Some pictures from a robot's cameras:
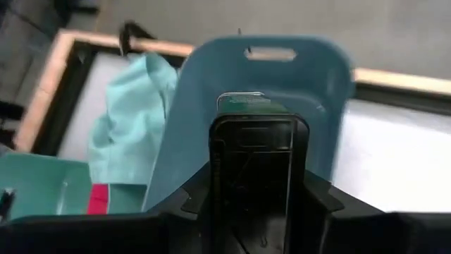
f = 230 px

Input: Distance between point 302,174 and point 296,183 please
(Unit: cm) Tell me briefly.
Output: roughly 0.4 centimetres
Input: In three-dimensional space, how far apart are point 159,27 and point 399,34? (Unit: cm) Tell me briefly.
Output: Best guess: 143.4 centimetres.
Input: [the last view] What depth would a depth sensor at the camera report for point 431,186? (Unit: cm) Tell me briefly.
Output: Close to 25.6 centimetres.
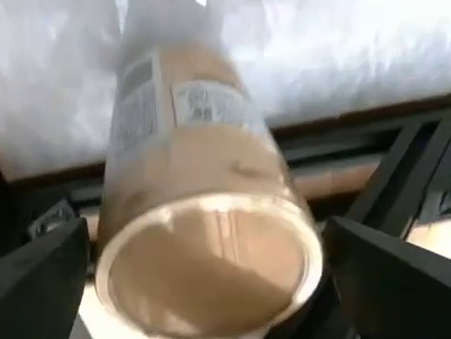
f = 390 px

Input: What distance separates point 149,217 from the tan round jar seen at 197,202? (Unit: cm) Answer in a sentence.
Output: It comes to 1.2 centimetres.
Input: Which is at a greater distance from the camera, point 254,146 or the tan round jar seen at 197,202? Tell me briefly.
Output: Probably point 254,146.
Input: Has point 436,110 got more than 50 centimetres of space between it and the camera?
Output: No
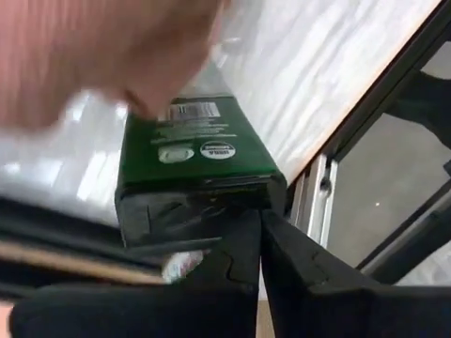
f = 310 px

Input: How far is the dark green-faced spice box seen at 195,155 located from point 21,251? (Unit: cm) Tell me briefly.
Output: 14.4 centimetres or so.
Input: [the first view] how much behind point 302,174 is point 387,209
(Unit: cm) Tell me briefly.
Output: Looks like 19.2 centimetres.
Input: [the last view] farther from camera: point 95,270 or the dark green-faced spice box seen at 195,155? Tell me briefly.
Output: Probably point 95,270.
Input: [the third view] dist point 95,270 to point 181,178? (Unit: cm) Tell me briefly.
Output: Roughly 14.4 centimetres in a straight line.
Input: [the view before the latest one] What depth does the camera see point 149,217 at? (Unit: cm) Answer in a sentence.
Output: It's about 8.9 centimetres away.
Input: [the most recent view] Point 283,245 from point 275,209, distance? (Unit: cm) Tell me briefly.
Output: roughly 2.6 centimetres
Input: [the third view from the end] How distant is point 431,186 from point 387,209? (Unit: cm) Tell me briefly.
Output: Somewhere around 5.4 centimetres.
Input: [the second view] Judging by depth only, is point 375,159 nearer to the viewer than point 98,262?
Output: No
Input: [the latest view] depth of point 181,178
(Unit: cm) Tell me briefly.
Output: Approximately 9.4 centimetres.
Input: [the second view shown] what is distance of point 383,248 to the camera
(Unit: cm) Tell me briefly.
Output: Somewhere near 8.8 centimetres.
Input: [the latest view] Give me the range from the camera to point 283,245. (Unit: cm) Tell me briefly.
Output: Maybe 7.5 centimetres.
